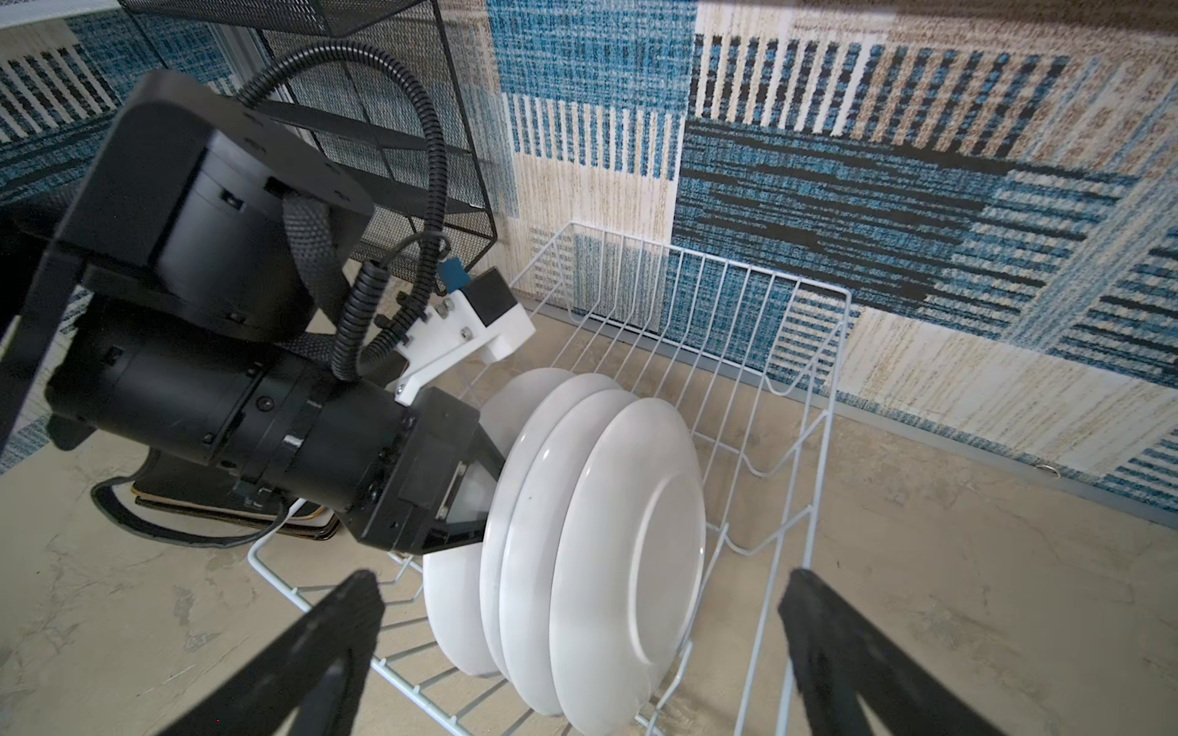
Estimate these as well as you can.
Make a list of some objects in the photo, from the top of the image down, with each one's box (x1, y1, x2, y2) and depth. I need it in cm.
black metal mesh shelf: [261, 0, 498, 280], 58.9 cm
white wire dish rack: [249, 223, 852, 736], 52.4 cm
white plate: [549, 399, 705, 736], 23.3 cm

